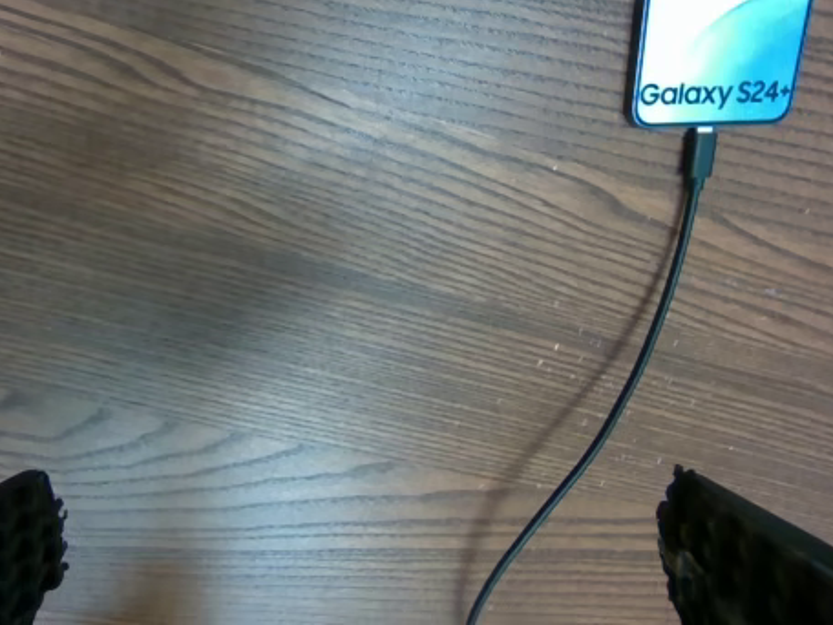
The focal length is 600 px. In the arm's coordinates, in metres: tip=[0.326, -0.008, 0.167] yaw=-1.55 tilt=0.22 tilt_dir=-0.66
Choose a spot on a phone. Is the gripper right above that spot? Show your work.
Phone: pixel (722, 13)
Going straight down, the gripper lands at: (287, 261)
Offset right in the picture ≈ 0.181 m
Offset up in the picture ≈ 0.106 m
Picture right, in the arm's axes = (cos(yaw), sin(yaw)) = (cos(-1.55), sin(-1.55)) = (0.021, -1.000)
Picture up, in the arm's axes = (-sin(yaw), cos(yaw)) = (1.000, 0.021)
Move = offset right * picture right + offset up * picture up = 0.181 * (0.021, -1.000) + 0.106 * (1.000, 0.021) = (0.110, -0.179) m
Target = tip + move = (0.326, -0.008) + (0.110, -0.179) = (0.436, -0.187) m
Distance to move = sqrt(0.110^2 + (-0.179)^2) = 0.210 m
Lined up (within 0.02 m)? 0.210 >= 0.02, so no
